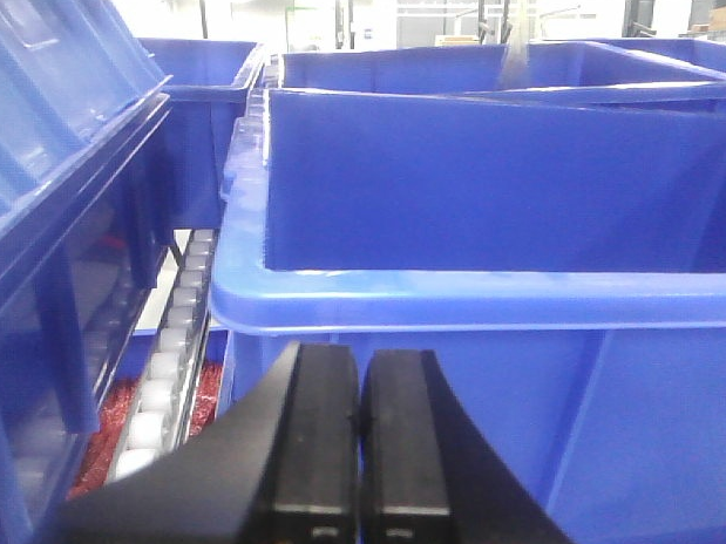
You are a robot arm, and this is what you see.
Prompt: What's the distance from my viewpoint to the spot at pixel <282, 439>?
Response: 3.5 inches

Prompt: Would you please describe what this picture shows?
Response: A dark two-fingered gripper is in front of several large open plastic containers, with a strip of white rollers on the left.

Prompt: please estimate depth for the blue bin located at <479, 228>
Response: 22.0 inches

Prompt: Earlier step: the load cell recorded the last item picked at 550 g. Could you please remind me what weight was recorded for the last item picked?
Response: The last item picked was recorded at 550 g.

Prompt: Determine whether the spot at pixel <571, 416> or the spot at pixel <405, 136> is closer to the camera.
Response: the spot at pixel <571, 416>

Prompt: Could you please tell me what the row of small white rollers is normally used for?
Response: Rollers like these are normally used to let containers or goods slide along easily.

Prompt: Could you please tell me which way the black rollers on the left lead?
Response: Those rollers are white, not black.

